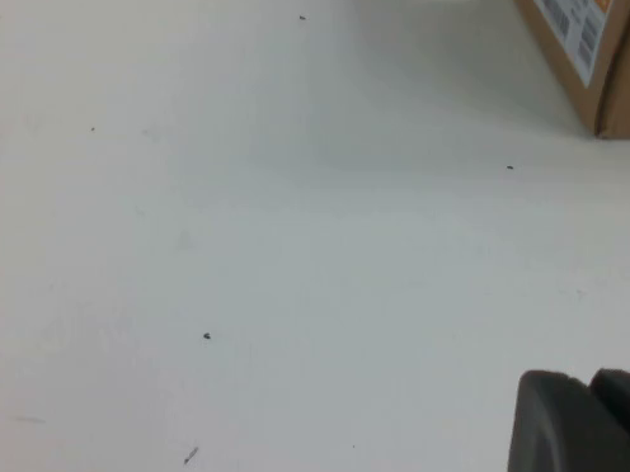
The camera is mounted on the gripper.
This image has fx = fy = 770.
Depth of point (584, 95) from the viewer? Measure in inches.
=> The camera sees point (584, 95) at a depth of 14.9 inches.
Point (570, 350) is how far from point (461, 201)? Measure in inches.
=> The distance separating point (461, 201) and point (570, 350) is roughly 3.5 inches.
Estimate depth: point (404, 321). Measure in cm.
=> Along the camera's viewing axis, point (404, 321) is 28.2 centimetres out.
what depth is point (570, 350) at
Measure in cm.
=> Point (570, 350) has a depth from the camera of 27.3 centimetres.
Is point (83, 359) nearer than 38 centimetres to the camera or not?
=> yes
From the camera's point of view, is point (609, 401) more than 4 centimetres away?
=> yes
